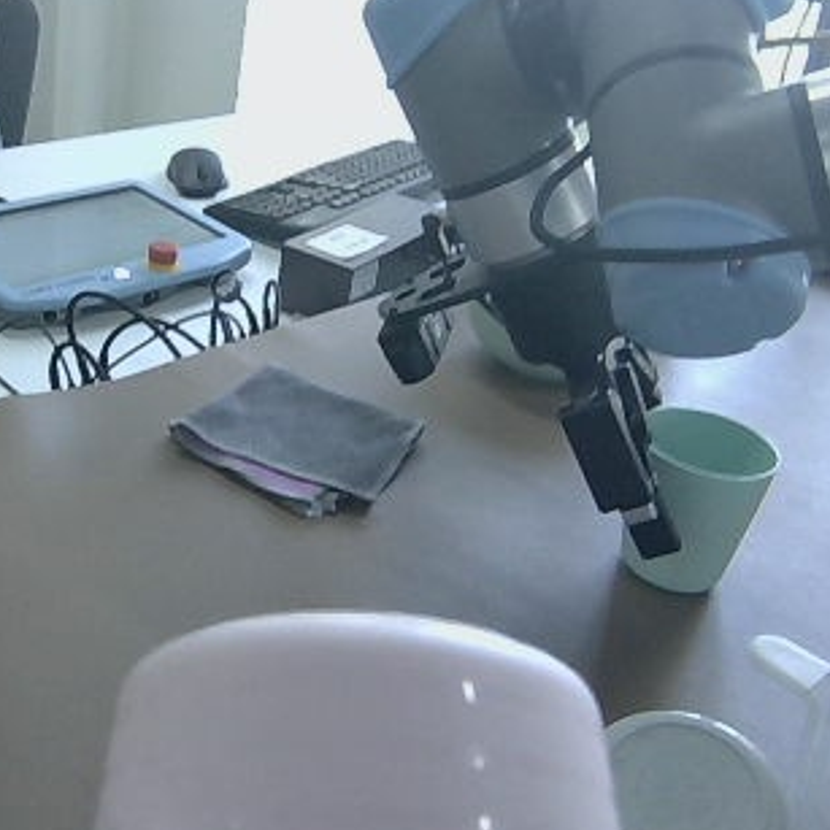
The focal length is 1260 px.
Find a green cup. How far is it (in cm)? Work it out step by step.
Location: (712, 463)
Endpoints: (682, 590), (717, 415)
Span in the image = sqrt((717 - 682)^2 + (590 - 415)^2) = 178 px
Physical span: about 10.2 cm
Distance = focal length * physical span / span in the image = 1260 * 10.2 / 178 = 72.2 cm
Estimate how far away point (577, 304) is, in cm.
63.6
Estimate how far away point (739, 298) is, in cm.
50.8
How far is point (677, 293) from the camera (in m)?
0.52
